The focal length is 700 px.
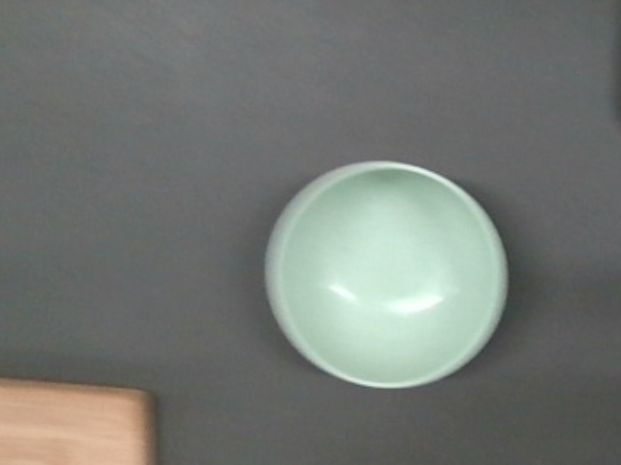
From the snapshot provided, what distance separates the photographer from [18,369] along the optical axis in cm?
51.6

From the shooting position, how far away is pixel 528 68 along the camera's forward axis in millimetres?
422

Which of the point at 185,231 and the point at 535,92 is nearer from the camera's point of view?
the point at 535,92

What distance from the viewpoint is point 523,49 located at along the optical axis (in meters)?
0.42

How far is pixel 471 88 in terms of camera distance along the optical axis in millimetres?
430

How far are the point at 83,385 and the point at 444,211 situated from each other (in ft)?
0.93

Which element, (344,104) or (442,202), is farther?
(344,104)

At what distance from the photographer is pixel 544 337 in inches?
17.47

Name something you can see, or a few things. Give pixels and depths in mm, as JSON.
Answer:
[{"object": "bowl", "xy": [387, 272], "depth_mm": 450}]

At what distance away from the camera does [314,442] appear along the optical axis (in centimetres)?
48.5

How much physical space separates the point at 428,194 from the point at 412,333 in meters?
0.09

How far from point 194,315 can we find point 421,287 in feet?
0.52

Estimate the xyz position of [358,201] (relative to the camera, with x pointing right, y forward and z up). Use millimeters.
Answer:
(31, 437, 19)

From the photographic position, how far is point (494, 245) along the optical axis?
15.35 inches

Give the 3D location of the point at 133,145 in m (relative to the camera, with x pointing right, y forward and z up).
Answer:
(-0.113, 0.476, 0.056)

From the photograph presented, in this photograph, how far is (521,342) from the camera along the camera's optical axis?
447 mm

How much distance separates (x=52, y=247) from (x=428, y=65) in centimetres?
27.8

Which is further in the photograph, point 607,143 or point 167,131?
point 167,131
